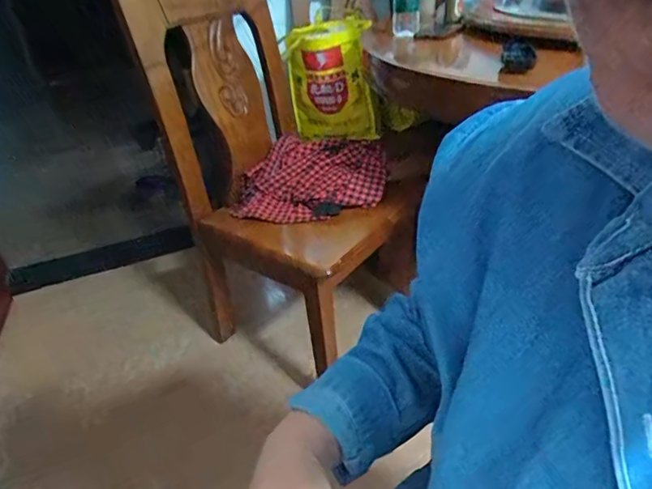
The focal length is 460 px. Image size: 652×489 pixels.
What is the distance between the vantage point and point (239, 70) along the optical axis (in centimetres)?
117.3

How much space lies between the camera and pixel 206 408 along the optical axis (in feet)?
3.97

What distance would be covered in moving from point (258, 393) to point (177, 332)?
296 mm

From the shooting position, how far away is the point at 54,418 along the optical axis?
3.625 ft

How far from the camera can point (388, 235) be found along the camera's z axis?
107.6cm

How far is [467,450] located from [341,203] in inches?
33.54

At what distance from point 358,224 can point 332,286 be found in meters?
0.15

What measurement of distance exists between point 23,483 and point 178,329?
1.653 feet

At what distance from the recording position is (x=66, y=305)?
1417 millimetres

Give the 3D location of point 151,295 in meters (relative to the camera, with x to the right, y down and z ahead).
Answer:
(-0.532, 0.157, 1.414)

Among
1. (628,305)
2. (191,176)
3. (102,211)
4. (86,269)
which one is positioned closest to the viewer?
(628,305)

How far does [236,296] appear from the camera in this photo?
4.625 feet

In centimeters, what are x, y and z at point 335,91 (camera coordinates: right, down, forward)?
(2.7, -43.8, 133.1)

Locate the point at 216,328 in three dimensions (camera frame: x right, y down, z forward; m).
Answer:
(-0.323, 0.249, 1.374)

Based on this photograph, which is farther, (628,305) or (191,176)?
(191,176)

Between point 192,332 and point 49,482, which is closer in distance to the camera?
point 49,482

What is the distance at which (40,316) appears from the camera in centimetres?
131.8

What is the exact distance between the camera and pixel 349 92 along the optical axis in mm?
1330

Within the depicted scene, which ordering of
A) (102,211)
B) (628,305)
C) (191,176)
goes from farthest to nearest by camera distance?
(102,211)
(191,176)
(628,305)

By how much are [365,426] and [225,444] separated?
91.2cm

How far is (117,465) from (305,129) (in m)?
1.02

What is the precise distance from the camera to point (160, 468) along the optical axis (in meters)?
1.07
